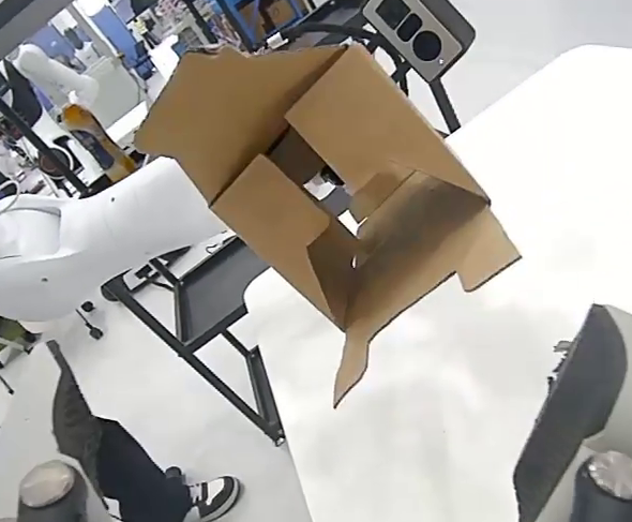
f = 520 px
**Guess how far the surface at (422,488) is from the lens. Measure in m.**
Its depth is about 0.369 meters.

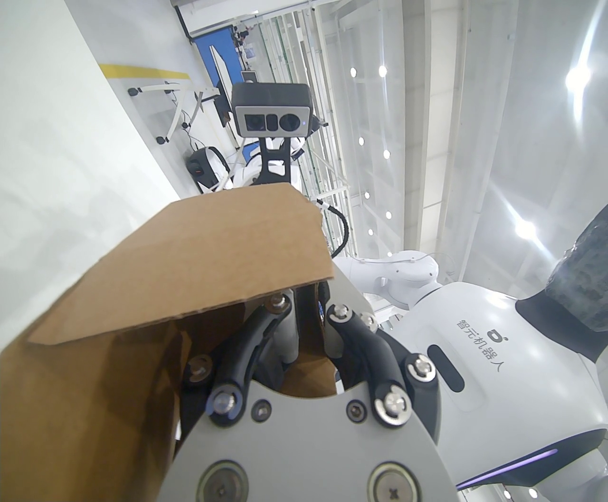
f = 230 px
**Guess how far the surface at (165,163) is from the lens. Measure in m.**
Its depth is about 1.928 meters.

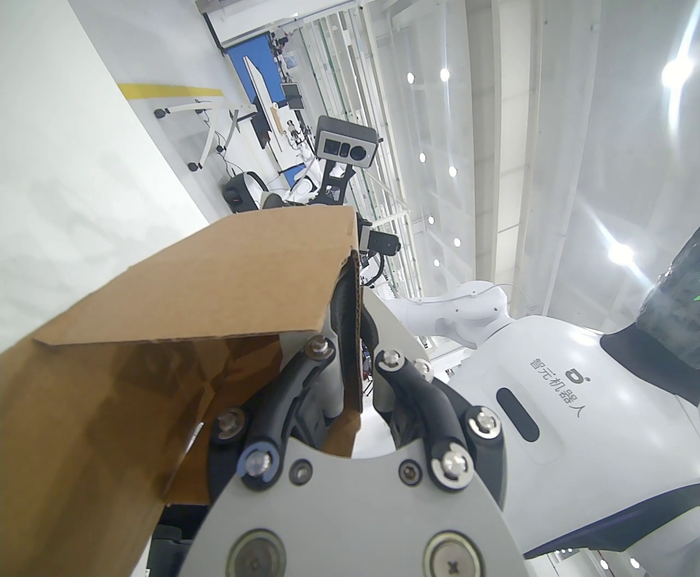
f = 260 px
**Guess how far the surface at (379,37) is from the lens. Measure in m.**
Its depth is about 4.532 meters.

